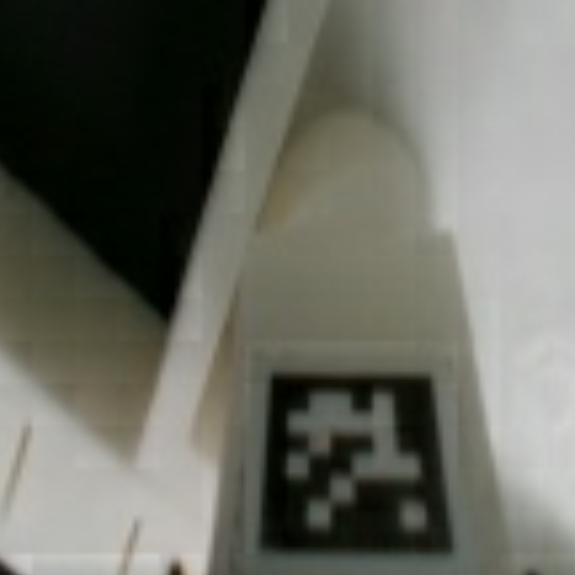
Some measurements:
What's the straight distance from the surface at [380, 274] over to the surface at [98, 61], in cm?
7.5 centimetres.
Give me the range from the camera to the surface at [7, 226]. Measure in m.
0.150 metres.
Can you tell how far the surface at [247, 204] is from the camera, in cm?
12.8 centimetres.
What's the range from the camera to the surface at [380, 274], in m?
0.094 metres.
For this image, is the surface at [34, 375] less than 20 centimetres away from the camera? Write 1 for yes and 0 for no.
1
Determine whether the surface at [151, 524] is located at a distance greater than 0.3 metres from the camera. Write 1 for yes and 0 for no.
0
